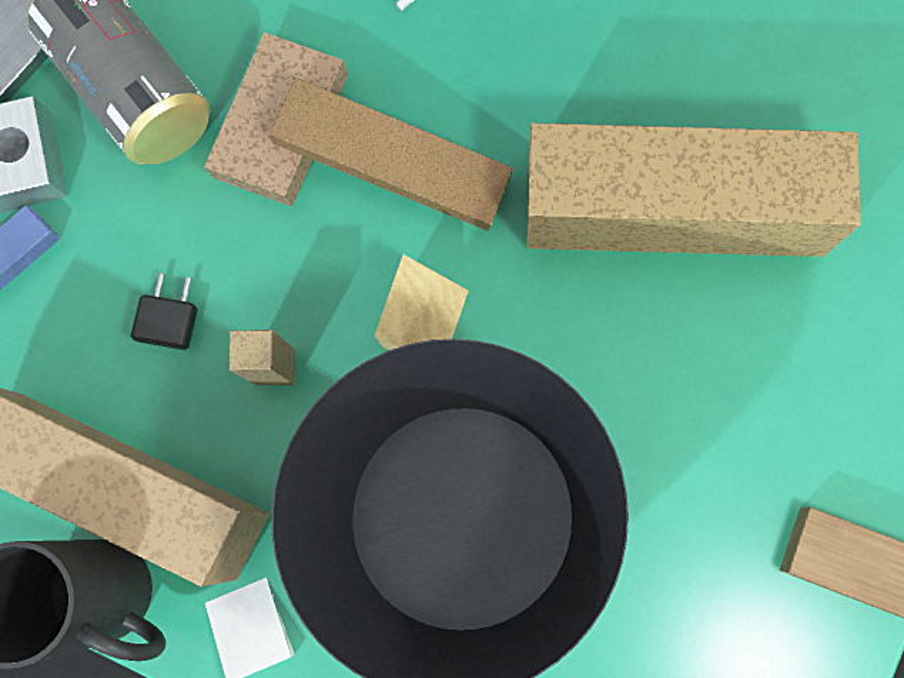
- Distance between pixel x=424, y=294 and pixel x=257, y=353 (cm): 12 centimetres
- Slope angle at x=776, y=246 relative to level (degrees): 90°
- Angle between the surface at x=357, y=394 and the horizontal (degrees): 83°
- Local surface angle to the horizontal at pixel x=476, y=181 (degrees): 9°
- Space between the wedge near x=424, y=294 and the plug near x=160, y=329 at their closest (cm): 13 centimetres
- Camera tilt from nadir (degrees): 12°
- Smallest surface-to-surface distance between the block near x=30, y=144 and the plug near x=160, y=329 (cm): 9 centimetres
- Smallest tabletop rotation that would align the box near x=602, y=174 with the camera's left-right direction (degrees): 2°
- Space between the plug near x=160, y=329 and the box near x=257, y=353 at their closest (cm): 5 centimetres
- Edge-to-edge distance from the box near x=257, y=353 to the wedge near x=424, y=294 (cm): 6 centimetres
